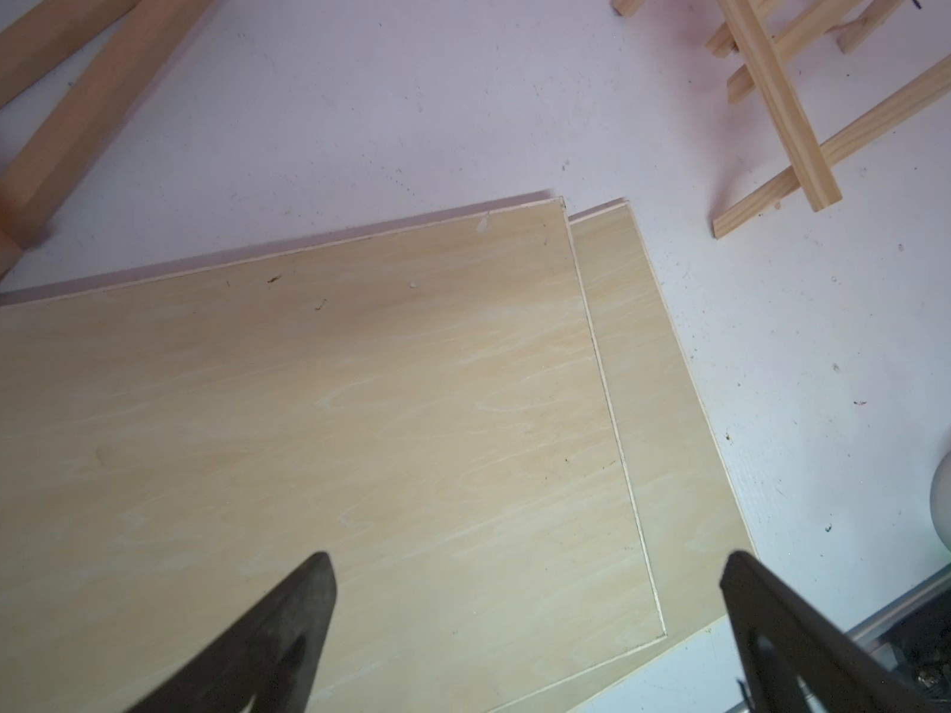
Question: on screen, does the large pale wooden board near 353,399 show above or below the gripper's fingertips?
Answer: In the image, the large pale wooden board near 353,399 is above the gripper's fingertips.

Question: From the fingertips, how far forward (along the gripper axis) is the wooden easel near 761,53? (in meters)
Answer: Around 0.230 meters to go.

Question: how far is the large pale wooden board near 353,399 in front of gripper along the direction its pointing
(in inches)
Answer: 6.3 inches.

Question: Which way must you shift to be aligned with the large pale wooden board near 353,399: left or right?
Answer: It's left for the large pale wooden board near 353,399.

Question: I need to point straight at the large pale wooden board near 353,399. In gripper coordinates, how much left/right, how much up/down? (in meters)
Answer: To line the gripper up with the large pale wooden board near 353,399 in its own frame, it should move 0.115 meters to the left and 0.058 meters down.

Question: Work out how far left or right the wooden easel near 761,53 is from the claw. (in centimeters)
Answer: Roughly 14.2 centimeters to the right for the wooden easel near 761,53.

